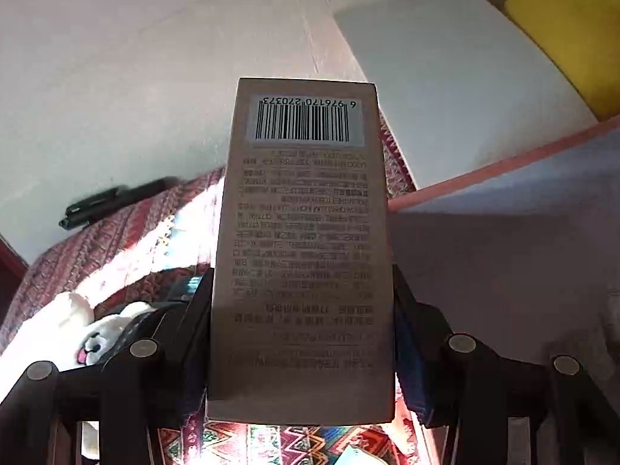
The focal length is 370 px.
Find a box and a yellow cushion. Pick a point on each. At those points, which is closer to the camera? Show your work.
Box: pixel (302, 315), depth ≈ 9.1 cm
Yellow cushion: pixel (578, 23), depth ≈ 42.8 cm
Comparison: 9.1 < 42.8
Closer to the camera: box
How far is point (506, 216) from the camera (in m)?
0.339
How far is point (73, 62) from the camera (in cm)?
62.2
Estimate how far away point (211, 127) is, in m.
0.761
